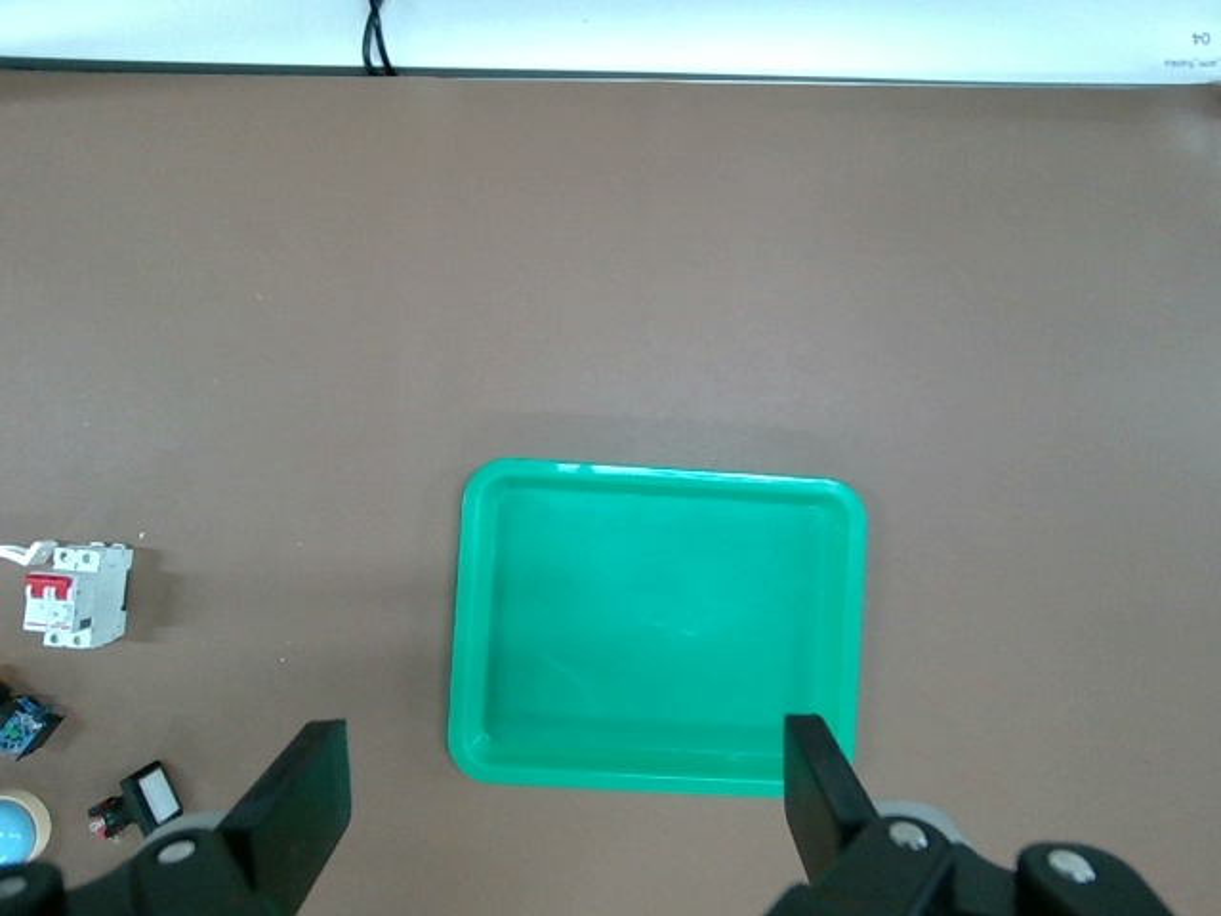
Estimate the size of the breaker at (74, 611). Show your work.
Physical size ≈ 7.8 cm
Opposite edges: (71, 648), (81, 545)
Size in pixels = √((81 − 71)² + (648 − 545)²) = 103 px
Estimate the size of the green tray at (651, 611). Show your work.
Physical size ≈ 33.2 cm
Opposite edges: (457, 617), (859, 643)
Size in pixels = √((859 − 457)² + (643 − 617)²) = 403 px
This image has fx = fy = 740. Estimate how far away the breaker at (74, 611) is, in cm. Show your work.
Depth = focal length × physical size / size in pixels = 740 × 7.8 / 103 = 56.0 cm
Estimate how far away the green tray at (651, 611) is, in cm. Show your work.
Depth = focal length × physical size / size in pixels = 740 × 33.2 / 403 = 61.0 cm
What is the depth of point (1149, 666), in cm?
63.8
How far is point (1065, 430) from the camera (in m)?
0.641
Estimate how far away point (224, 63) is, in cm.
63.1
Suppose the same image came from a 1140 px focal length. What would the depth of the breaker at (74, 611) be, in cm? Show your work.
Depth = focal length × physical size / size in pixels = 1140 × 7.8 / 103 = 86.3 cm
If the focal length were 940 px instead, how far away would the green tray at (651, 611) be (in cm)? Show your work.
Depth = focal length × physical size / size in pixels = 940 × 33.2 / 403 = 77.4 cm
